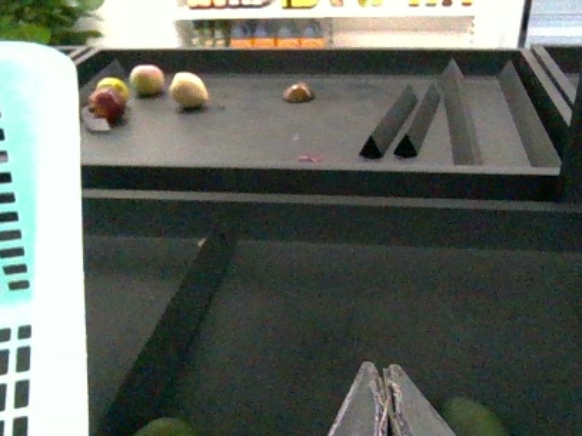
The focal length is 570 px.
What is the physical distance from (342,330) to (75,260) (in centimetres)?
50.8

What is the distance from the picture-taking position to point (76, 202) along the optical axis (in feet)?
0.856

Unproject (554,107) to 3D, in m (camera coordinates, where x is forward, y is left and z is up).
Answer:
(1.115, -0.526, 0.221)

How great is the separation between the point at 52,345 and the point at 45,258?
0.042 meters

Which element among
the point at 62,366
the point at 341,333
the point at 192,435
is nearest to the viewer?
the point at 62,366

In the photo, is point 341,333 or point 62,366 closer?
point 62,366

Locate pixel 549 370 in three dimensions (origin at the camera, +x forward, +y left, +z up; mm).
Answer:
(620, -296, -175)

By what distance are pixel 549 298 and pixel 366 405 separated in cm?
73.6

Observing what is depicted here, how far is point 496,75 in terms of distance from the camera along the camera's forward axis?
1.541 meters

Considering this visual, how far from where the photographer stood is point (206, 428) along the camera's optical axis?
0.583 m

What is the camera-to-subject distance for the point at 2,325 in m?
0.420

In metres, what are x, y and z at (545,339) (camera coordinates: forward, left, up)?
(0.666, -0.311, -0.148)

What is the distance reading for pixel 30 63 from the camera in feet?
1.098

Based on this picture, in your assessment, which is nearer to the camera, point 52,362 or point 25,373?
point 52,362

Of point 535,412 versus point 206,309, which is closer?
point 535,412

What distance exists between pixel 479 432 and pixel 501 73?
1245mm

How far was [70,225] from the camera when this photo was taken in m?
0.252

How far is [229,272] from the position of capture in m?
0.831

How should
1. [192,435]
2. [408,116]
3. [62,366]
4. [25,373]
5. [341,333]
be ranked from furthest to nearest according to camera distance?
[408,116], [341,333], [192,435], [25,373], [62,366]

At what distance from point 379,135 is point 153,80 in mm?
706

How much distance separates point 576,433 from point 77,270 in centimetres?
51.9

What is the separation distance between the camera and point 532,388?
1.967 ft

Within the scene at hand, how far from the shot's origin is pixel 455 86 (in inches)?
54.49
